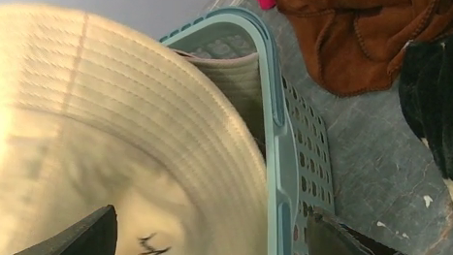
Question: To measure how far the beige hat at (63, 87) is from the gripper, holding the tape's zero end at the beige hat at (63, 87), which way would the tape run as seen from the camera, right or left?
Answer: right

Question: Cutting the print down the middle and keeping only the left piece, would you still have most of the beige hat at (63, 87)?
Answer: yes

